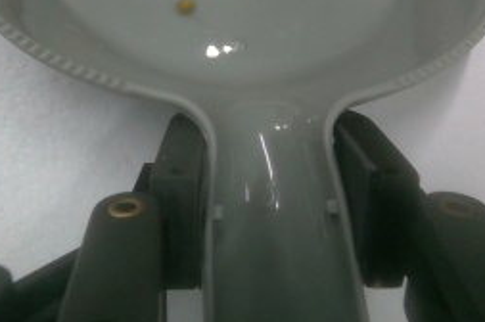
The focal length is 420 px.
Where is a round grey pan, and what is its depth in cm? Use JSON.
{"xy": [292, 46], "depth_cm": 12.2}
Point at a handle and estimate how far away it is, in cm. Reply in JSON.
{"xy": [280, 280], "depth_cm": 7.2}
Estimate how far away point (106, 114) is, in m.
0.11
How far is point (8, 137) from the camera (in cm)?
11.7
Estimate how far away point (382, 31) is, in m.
0.13
